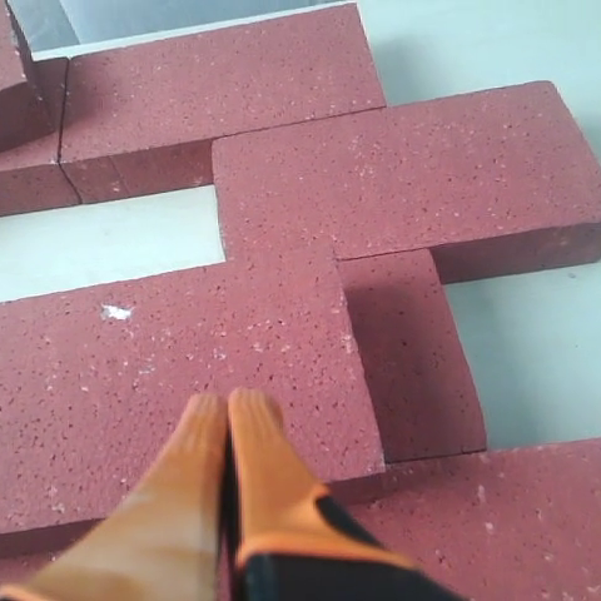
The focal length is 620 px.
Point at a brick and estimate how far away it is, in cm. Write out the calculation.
Pixel: (148, 107)
Edges: (64, 135), (375, 75)
Size in pixels = sqrt((375 - 64)**2 + (135 - 75)**2) = 317 px
Real size ~ 23.3 cm
Depth = focal length * real size / size in pixels = 620 * 23.3 / 317 = 45.6 cm
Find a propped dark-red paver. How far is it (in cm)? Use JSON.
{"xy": [30, 407], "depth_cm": 29.7}
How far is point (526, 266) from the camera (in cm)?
39.6
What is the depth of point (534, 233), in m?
0.365
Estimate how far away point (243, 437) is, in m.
0.096
